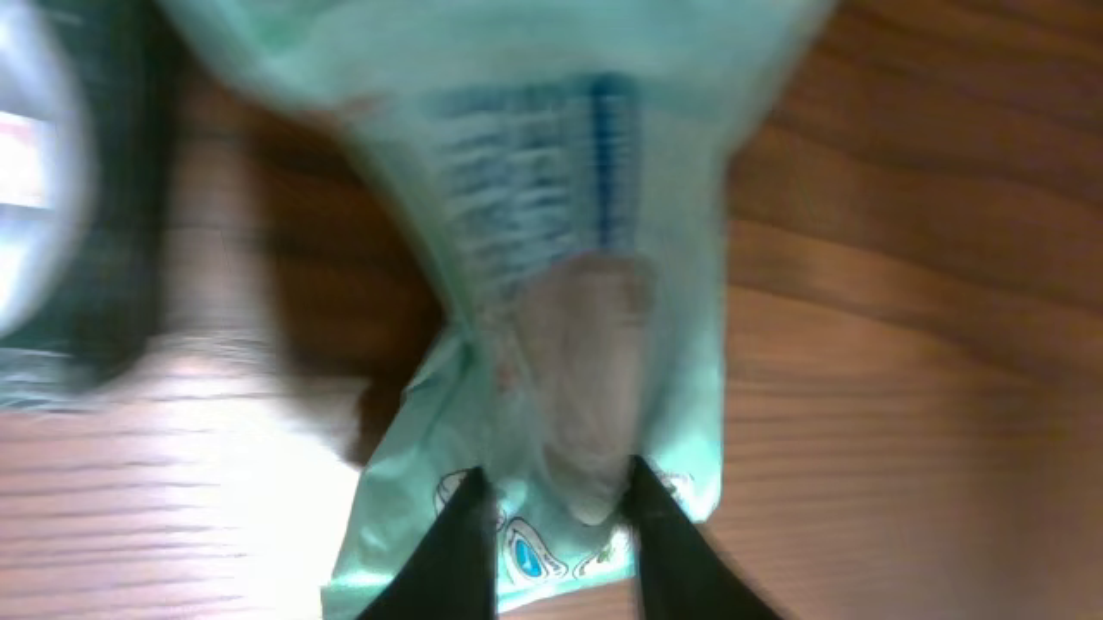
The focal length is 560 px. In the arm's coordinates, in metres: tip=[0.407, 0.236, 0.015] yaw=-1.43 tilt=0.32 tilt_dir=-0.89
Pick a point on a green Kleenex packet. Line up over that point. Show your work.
Green Kleenex packet: at (545, 117)
Spot straight below the gripper: (545, 512)
Error right in the picture ~ 0.004 m
Error up in the picture ~ 0.064 m
Picture right, in the arm's axes = (cos(yaw), sin(yaw)) = (cos(-1.43), sin(-1.43)) = (0.140, -0.990)
Picture up, in the arm's axes = (-sin(yaw), cos(yaw)) = (0.990, 0.140)
Move = error right * picture right + error up * picture up = 0.004 * (0.140, -0.990) + 0.064 * (0.990, 0.140) = (0.064, 0.005) m
Target = tip + move = (0.407, 0.236) + (0.064, 0.005) = (0.471, 0.241) m
Length of the move = sqrt(0.064**2 + 0.005**2) = 0.064 m
Already lined up (within 0.02 m)? 0.064 >= 0.02, so no
